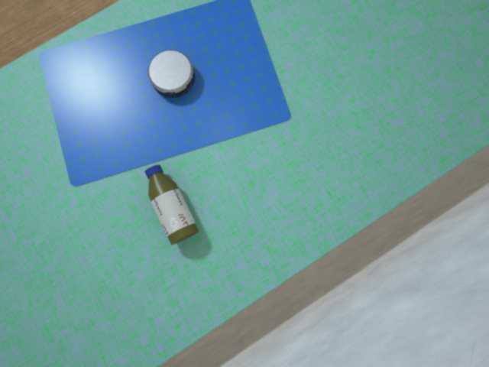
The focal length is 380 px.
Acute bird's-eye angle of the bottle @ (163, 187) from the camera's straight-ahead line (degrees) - 24 degrees
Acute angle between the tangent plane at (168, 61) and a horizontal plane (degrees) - 0 degrees
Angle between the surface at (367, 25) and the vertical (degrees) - 90 degrees
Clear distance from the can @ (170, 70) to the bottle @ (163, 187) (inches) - 5.4 inches
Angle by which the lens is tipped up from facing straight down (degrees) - 10 degrees
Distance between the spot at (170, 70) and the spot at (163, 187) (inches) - 8.8 inches
